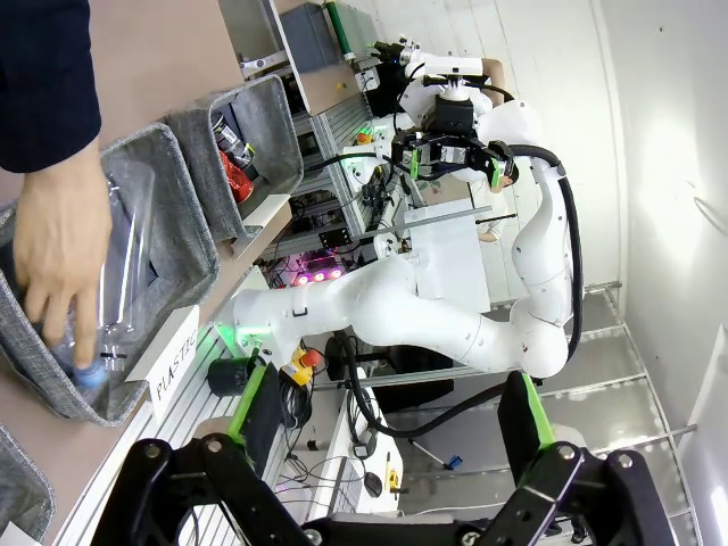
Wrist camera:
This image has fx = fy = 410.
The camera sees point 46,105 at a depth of 19 cm.
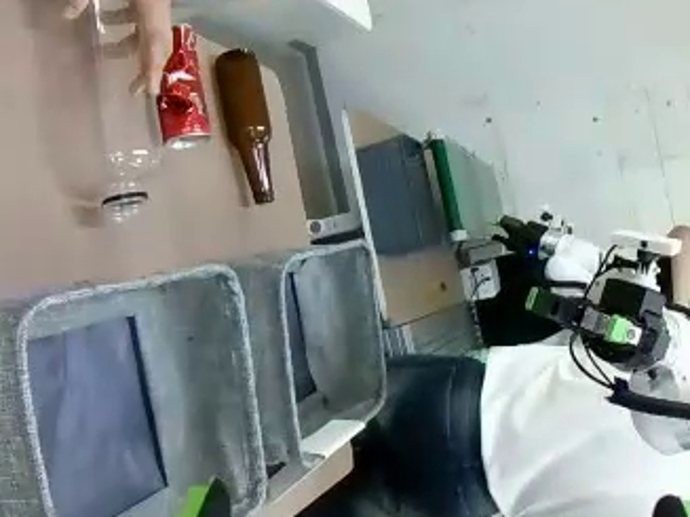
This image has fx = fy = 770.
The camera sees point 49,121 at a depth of 63 cm.
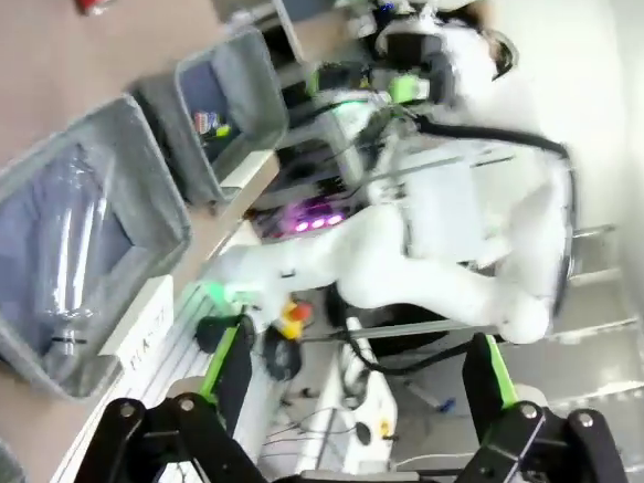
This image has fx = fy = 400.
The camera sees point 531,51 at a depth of 248 cm.
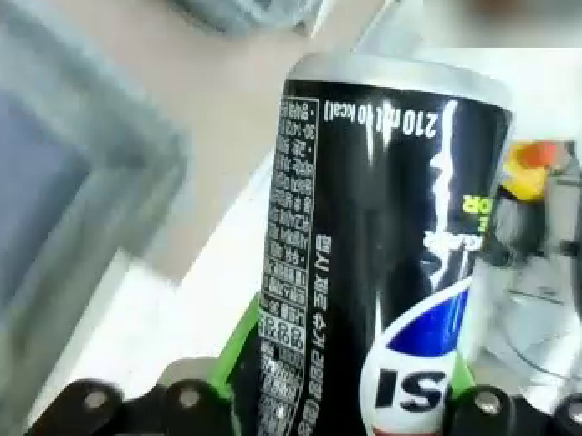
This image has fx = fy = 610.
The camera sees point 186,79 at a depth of 43 cm.
